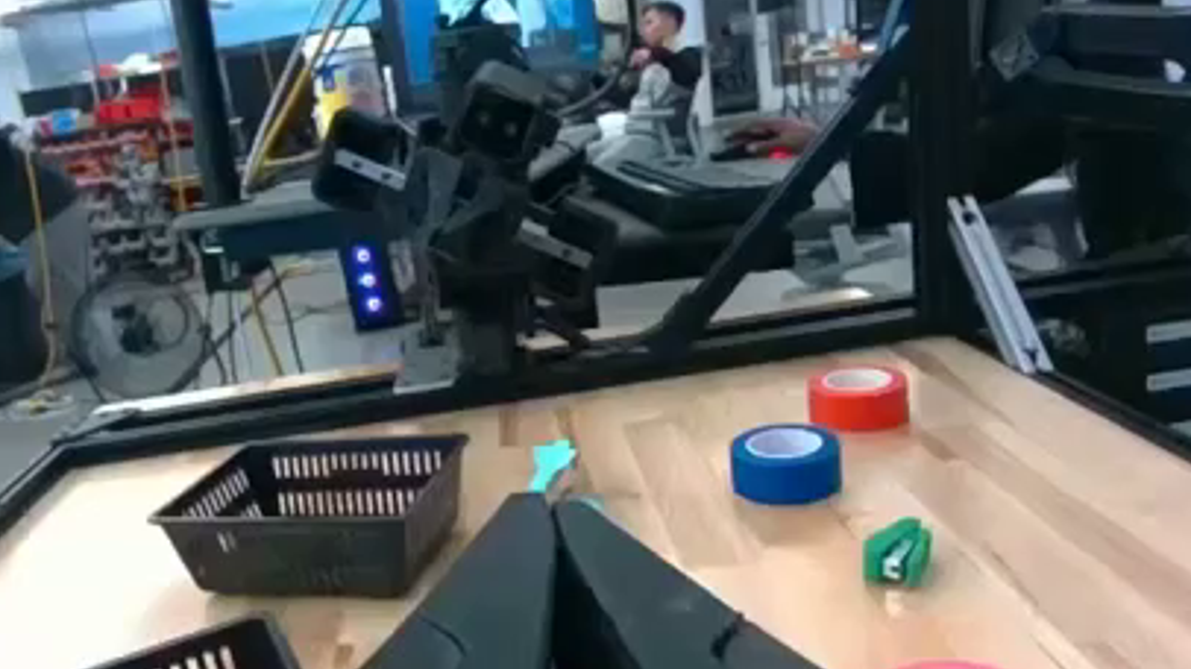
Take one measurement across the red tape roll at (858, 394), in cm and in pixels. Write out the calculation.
Real size ≈ 5.3 cm
Opposite edges: (811, 399), (907, 399)
Size in the image = 907 - 811 = 96 px
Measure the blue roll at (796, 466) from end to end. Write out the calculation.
Real size ≈ 5.4 cm
Opposite edges: (731, 466), (840, 466)
Size in the image = 840 - 731 = 109 px
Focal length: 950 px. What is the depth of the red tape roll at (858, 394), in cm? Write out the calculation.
Distance from the camera = focal length · real size / size in the image = 950 · 5.3 / 96 = 52.4 cm
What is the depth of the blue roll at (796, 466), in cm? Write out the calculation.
Distance from the camera = focal length · real size / size in the image = 950 · 5.4 / 109 = 47.1 cm
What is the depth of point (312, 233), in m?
1.093
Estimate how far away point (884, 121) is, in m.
0.724
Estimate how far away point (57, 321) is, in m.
3.475
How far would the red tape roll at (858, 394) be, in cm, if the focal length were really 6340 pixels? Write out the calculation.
Distance from the camera = focal length · real size / size in the image = 6340 · 5.3 / 96 = 350.0 cm
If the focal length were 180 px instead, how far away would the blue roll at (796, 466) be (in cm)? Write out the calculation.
Distance from the camera = focal length · real size / size in the image = 180 · 5.4 / 109 = 8.9 cm
